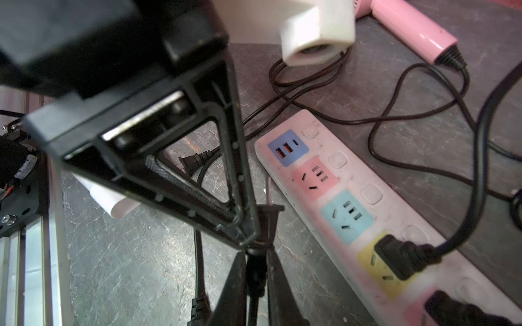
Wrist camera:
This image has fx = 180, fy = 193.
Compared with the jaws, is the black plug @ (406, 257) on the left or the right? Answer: Hmm, right.
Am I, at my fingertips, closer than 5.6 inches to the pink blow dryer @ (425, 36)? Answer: No.
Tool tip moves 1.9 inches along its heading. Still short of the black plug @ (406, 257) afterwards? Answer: No.
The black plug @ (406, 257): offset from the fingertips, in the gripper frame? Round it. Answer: In gripper coordinates, the offset from the fingertips to the black plug @ (406, 257) is 0.11 meters to the right, 0.03 meters down and 0.03 meters forward.
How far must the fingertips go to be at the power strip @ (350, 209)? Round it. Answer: The gap is 0.11 meters.
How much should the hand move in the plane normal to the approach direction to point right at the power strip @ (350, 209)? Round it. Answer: Go 0.08 meters to the right and 0.02 meters down.
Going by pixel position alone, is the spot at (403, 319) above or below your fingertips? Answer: The spot at (403, 319) appears below the fingertips in the image.
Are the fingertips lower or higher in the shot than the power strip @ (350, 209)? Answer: In the shot, the fingertips appear lower than the power strip @ (350, 209).
